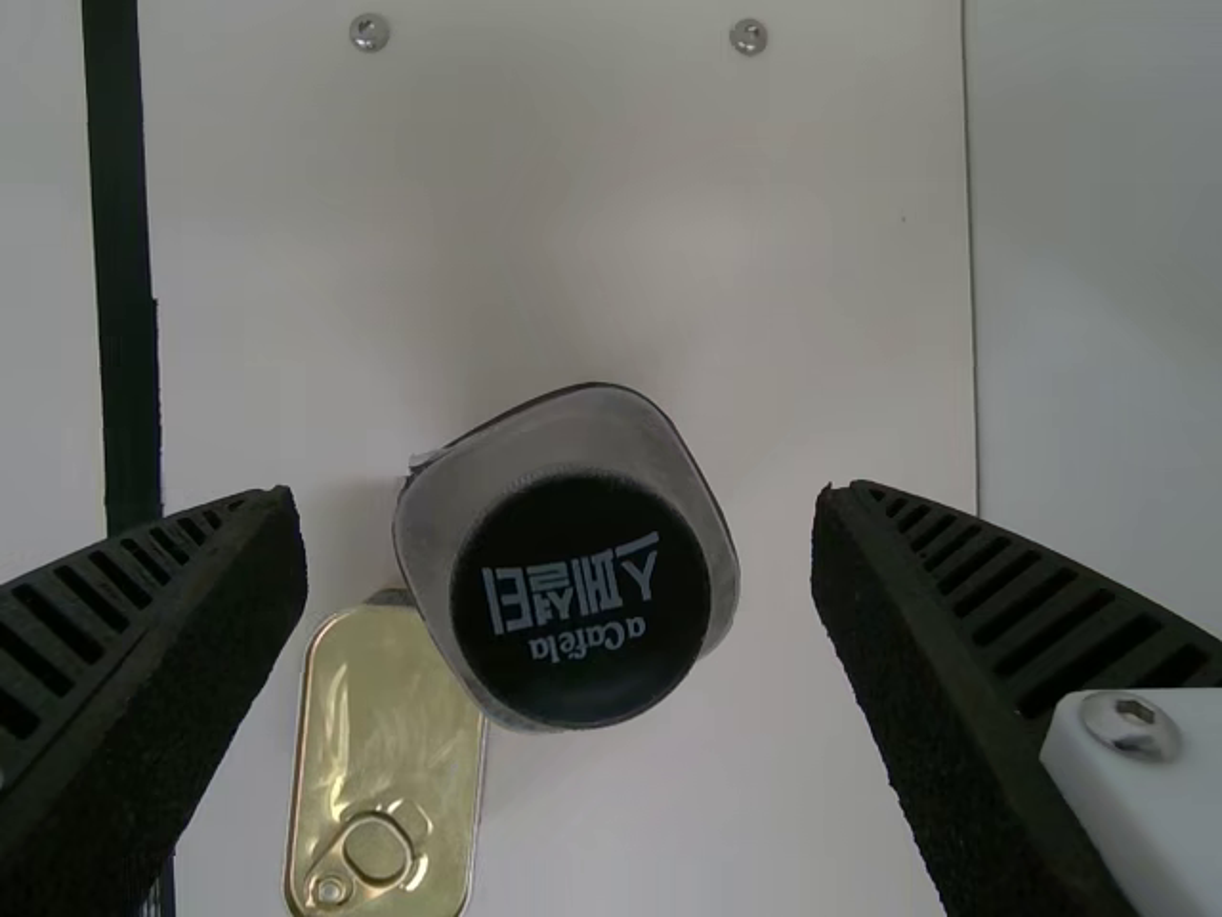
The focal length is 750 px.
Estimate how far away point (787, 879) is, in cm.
28.3
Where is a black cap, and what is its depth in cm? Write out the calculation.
Pixel: (579, 591)
Endpoints: (490, 691), (672, 508)
Span in the image = sqrt((672 - 490)^2 + (691 - 508)^2) = 258 px
Physical span ≈ 3.8 cm
Distance = focal length * physical span / span in the image = 750 * 3.8 / 258 = 11.0 cm
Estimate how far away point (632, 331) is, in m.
0.277
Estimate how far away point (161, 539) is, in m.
0.097
